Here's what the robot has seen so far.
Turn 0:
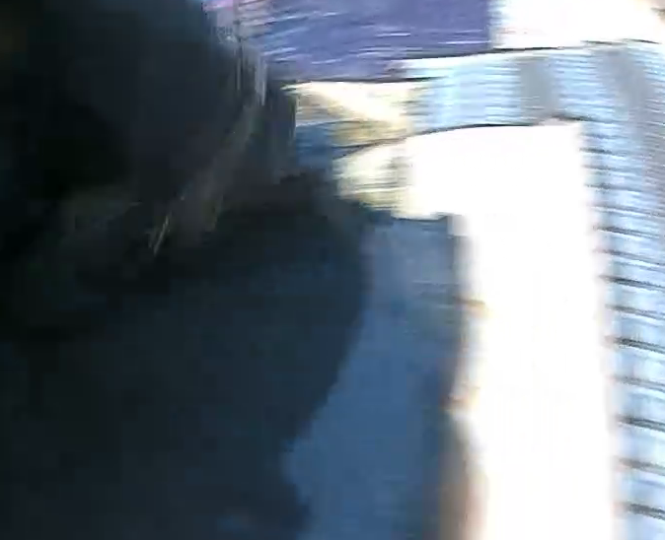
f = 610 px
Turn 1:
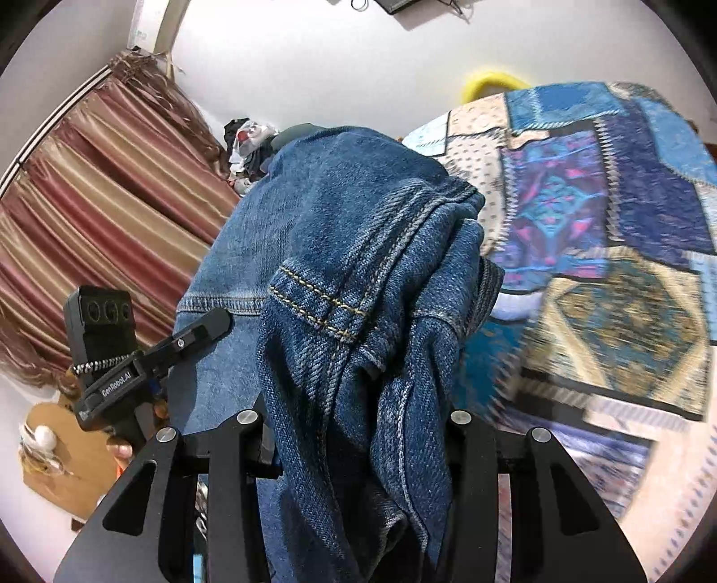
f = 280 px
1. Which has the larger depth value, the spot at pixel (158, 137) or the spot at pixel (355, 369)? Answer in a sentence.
Of the pair the spot at pixel (158, 137) and the spot at pixel (355, 369), the one farther out is the spot at pixel (158, 137).
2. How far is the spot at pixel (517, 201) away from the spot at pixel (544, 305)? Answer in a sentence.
The spot at pixel (544, 305) lies at a distance from the spot at pixel (517, 201) of about 7.7 inches.
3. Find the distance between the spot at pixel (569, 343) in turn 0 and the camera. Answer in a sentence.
From the look of it, the spot at pixel (569, 343) in turn 0 is 7.8 inches from the camera.
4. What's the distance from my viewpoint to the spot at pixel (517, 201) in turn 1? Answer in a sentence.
Measured from the camera, the spot at pixel (517, 201) in turn 1 is 13.2 inches away.
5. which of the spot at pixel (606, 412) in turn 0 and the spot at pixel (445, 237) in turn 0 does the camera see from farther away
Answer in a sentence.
Measured from the camera, the farther of the spot at pixel (606, 412) in turn 0 and the spot at pixel (445, 237) in turn 0 is the spot at pixel (445, 237) in turn 0.
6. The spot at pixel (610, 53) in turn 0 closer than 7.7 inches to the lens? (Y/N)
N
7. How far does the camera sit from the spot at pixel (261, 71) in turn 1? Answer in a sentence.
The z-distance from the camera to the spot at pixel (261, 71) in turn 1 is 45.4 inches.
